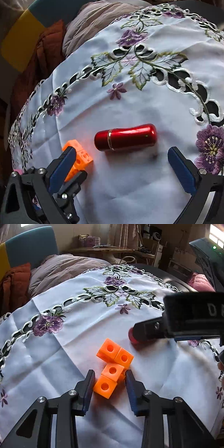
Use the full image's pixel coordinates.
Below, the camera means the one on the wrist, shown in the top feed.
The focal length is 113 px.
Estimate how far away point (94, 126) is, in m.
0.160
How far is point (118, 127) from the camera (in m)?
0.146
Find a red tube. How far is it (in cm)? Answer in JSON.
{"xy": [125, 137], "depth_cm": 11.6}
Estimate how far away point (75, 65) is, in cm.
22.7
